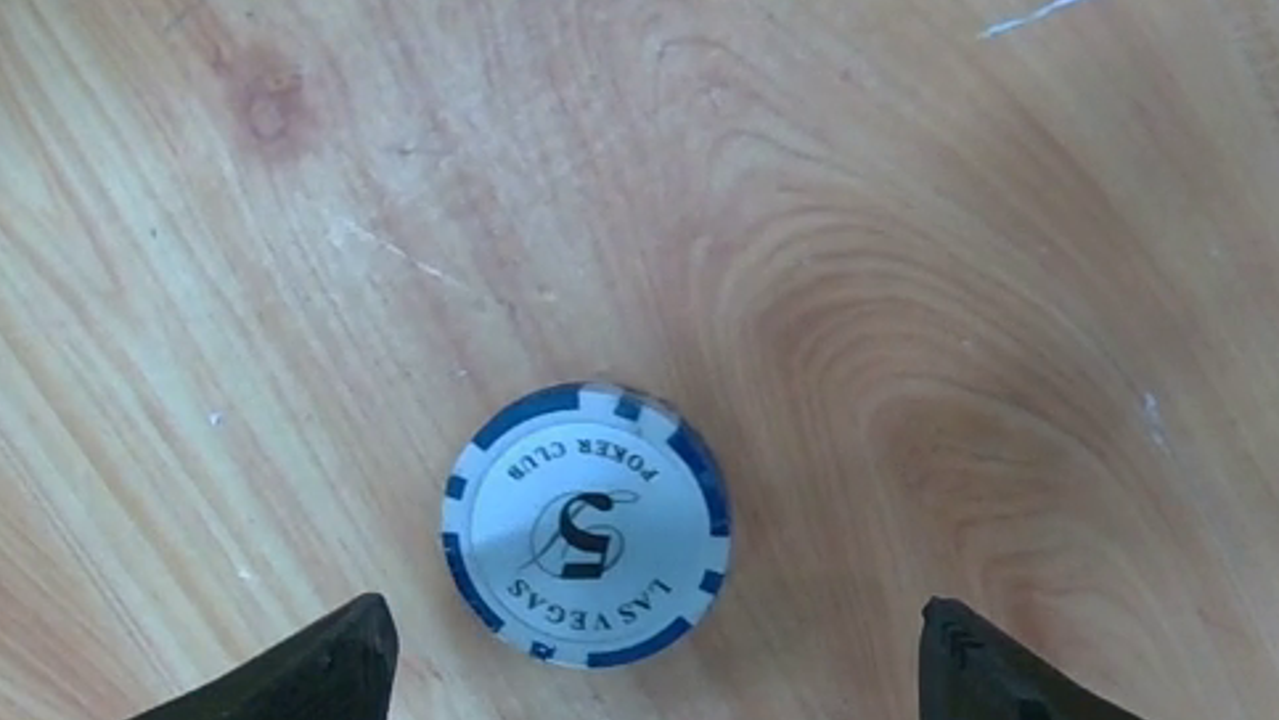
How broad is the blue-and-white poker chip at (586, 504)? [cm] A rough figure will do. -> 4 cm
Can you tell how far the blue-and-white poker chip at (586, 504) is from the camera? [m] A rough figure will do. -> 0.16 m
